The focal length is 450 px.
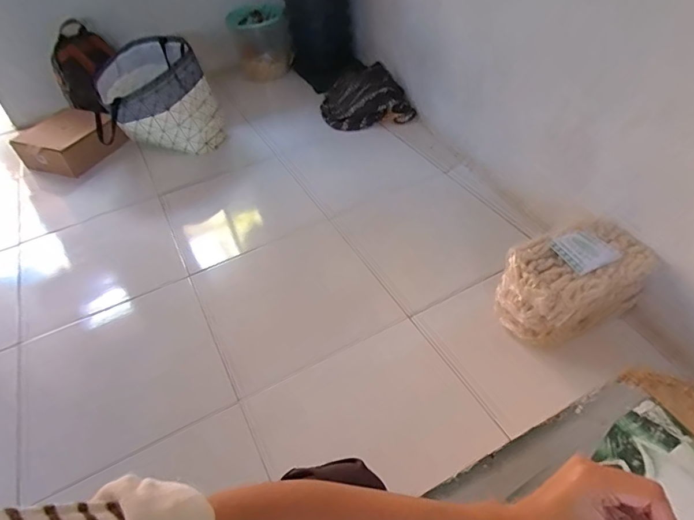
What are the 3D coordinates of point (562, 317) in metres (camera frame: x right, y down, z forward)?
(0.398, 0.106, 0.823)

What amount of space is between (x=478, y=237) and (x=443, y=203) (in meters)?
0.14

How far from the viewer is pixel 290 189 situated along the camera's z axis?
161.2cm

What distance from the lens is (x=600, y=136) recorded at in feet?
2.91

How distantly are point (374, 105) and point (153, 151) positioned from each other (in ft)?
2.62

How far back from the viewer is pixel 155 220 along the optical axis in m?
1.40

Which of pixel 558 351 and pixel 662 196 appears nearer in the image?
pixel 662 196

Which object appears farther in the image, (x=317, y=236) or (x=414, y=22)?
(x=414, y=22)

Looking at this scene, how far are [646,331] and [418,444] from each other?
20.11 inches

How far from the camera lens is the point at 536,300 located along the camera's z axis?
2.632 ft

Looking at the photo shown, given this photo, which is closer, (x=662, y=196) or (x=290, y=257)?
(x=662, y=196)

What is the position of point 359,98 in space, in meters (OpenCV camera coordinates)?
(0.048, -0.593, 1.639)

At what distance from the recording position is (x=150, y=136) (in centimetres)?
148.9

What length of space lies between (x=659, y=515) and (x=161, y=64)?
1828mm

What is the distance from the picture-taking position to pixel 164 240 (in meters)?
1.48

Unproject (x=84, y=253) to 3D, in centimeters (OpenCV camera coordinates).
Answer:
(-89.8, -2.1, 152.7)

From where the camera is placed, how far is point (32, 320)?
168.6 cm

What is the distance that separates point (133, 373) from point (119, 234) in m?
0.72

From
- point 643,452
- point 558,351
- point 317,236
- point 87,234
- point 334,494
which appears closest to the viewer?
point 334,494

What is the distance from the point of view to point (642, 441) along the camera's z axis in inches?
23.37

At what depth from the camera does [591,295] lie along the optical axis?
2.657ft

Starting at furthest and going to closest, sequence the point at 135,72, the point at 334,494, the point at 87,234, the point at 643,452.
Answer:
the point at 135,72 → the point at 87,234 → the point at 643,452 → the point at 334,494

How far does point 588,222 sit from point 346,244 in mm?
612
